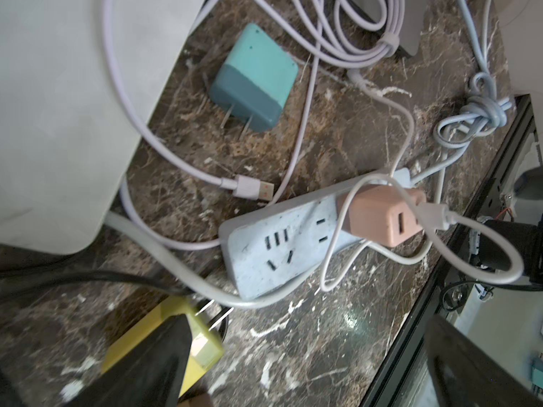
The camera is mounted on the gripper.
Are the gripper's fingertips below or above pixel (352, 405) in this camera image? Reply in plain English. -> In the camera image, the gripper's fingertips are above pixel (352, 405).
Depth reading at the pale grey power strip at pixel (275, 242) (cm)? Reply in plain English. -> That's 14.9 cm.
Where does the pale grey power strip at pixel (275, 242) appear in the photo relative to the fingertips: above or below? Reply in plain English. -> In the photo, the pale grey power strip at pixel (275, 242) is above the fingertips.
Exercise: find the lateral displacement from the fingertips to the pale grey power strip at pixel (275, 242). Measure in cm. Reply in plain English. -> 1.8 cm left to line up with the pale grey power strip at pixel (275, 242).
